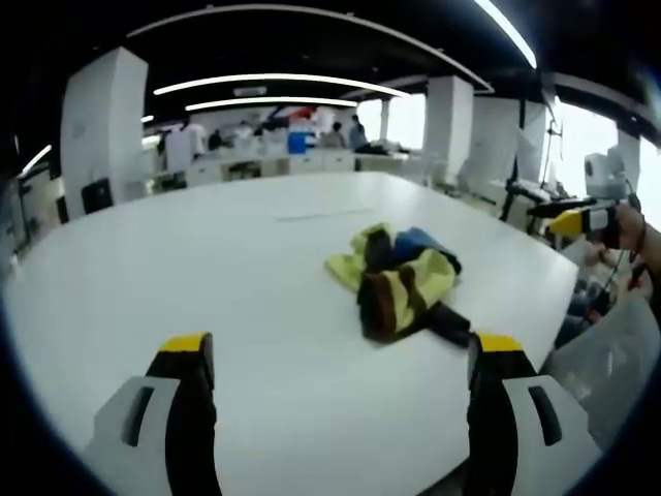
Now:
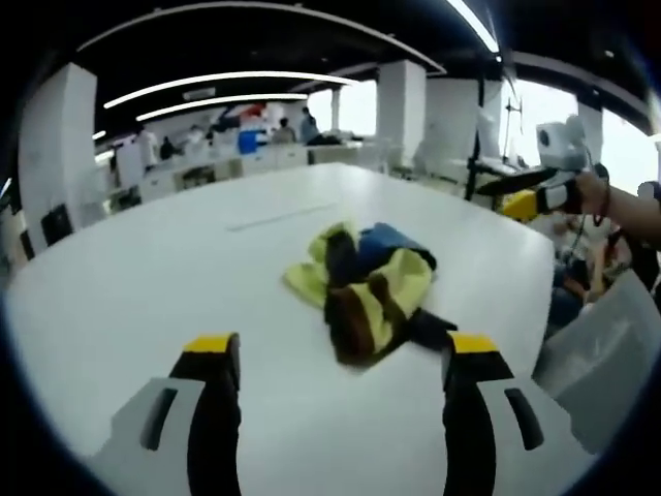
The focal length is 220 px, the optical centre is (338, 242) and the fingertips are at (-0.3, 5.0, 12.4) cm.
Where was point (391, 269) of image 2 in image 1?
[420, 264]
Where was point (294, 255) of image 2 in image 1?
[337, 248]
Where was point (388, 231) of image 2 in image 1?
[421, 234]
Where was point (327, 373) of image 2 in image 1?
[354, 345]
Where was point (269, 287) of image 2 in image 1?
[309, 274]
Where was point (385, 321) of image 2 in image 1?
[408, 306]
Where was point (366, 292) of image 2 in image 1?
[396, 279]
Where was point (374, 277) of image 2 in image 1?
[404, 268]
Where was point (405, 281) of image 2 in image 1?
[430, 277]
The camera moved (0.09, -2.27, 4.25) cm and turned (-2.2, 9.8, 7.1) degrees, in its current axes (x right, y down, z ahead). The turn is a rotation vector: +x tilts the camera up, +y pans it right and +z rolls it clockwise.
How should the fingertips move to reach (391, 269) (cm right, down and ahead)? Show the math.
In image 1: (420, 264)
Lens distortion: small
Without the rotation = (420, 264) rotated by (2.2, -9.8, -7.1) degrees = (381, 247)
Disparity in y = 247 - 269 = -22 px
Pixels from centre = 247 - 242 = 5 px
Depth = (focal length * move down - pixels from centre * move ahead) / disparity = (220 * (-2.27) - 5 * 4.25) / (-22) = (-499.4 - 21.25) / (-22) = -520.65 / (-22) = 23.7 cm
Right of the camera = (x - centre x) * depth / focal length = (391 - 338) * 23.7 / 220 = 5.7 cm
Down from the camera = (y - centre y) * depth / focal length = (269 - 242) * 23.7 / 220 = 2.9 cm
From the fingertips = (right, down, depth) - fingertips = (5.7, 2.9, 23.7) - (-0.3, 5.0, 12.4) = (6.0, -2.1, 11.3) cm
Is that point where the fingertips would close? no
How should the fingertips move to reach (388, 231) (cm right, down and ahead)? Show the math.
In image 1: (421, 234)
Lens distortion: too large to triangulate
Depth by eye: about 30.6 cm
Right of the camera = (x - centre x) * depth / focal length = (388 - 338) * 30.6 / 220 = 7.0 cm
Down from the camera = (y - centre y) * depth / focal length = (231 - 242) * 30.6 / 220 = -1.5 cm
From the fingertips = (right, down, depth) - fingertips = (7.0, -1.5, 30.6) - (-0.3, 5.0, 12.4) = (7.3, -6.5, 18.2) cm
Is that point where the fingertips would close? no
